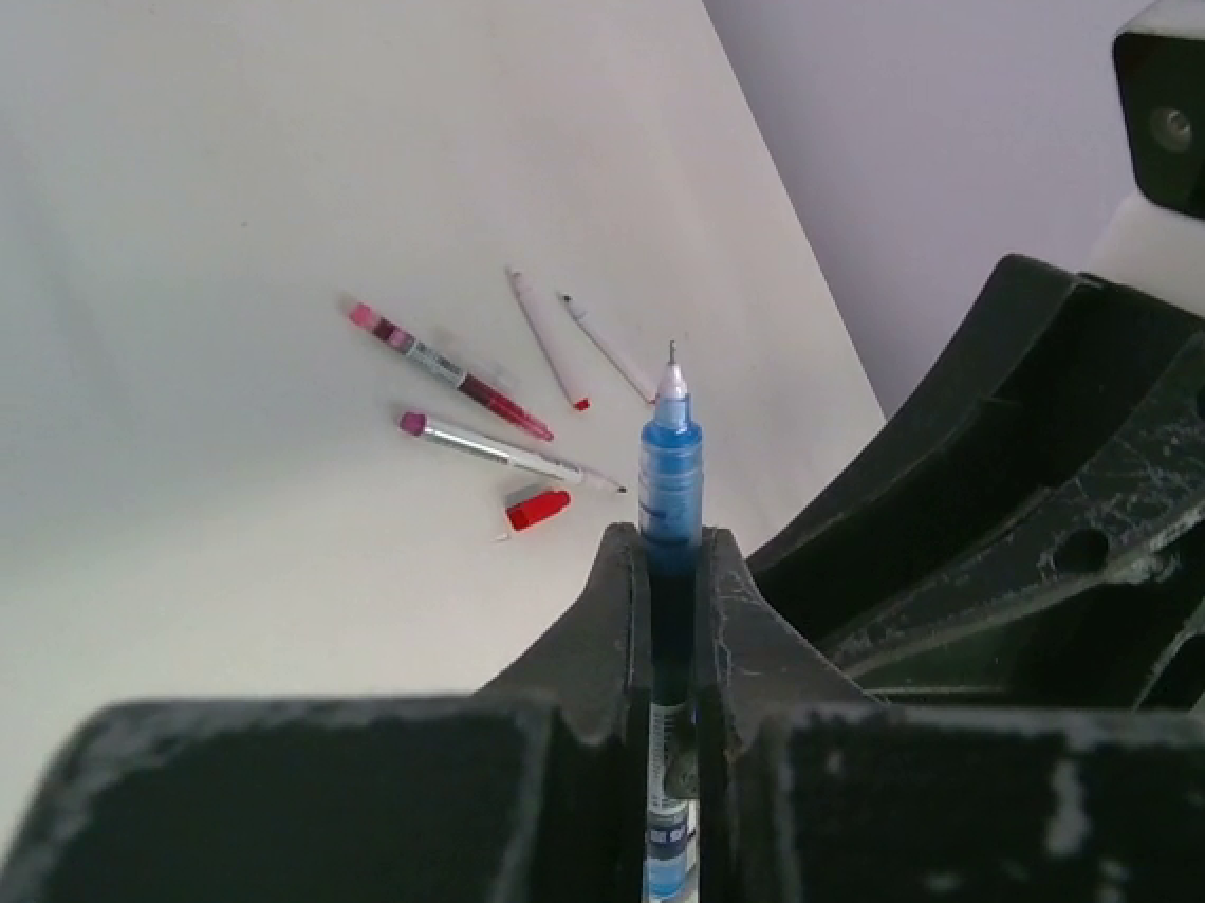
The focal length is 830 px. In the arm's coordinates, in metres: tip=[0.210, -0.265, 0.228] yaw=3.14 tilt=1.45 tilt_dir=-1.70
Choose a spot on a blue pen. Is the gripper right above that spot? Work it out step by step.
Blue pen: at (669, 443)
Spot straight below the gripper: (216, 719)
Gap right in the picture ≈ -0.027 m (measured parallel to the ground, though from here the point appears right of the landing spot)
Gap up in the picture ≈ 0.000 m
Picture right, in the arm's axes = (cos(yaw), sin(yaw)) = (cos(3.14), sin(3.14)) = (-1.000, 0.002)
Picture up, in the arm's axes = (-sin(yaw), cos(yaw)) = (-0.002, -1.000)
Move = gap right * picture right + gap up * picture up = -0.027 * (-1.000, 0.002) + 0.000 * (-0.002, -1.000) = (0.027, 0.000) m
Goal = tip + move = (0.210, -0.265) + (0.027, 0.000) = (0.237, -0.265) m
Distance to move = sqrt(0.027^2 + 0.000^2) = 0.027 m
Lined up (within 0.02 m)? 0.027 >= 0.02, so no
